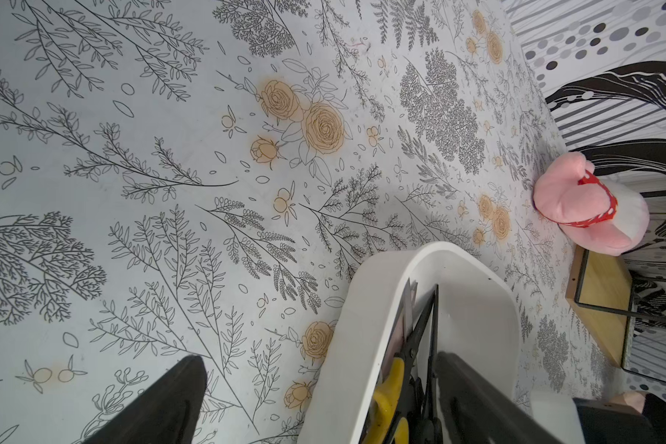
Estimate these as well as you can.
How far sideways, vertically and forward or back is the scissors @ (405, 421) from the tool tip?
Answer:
67 mm right / 119 mm down / 41 mm forward
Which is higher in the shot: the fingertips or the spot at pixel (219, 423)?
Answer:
the fingertips
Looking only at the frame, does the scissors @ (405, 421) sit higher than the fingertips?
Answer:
no
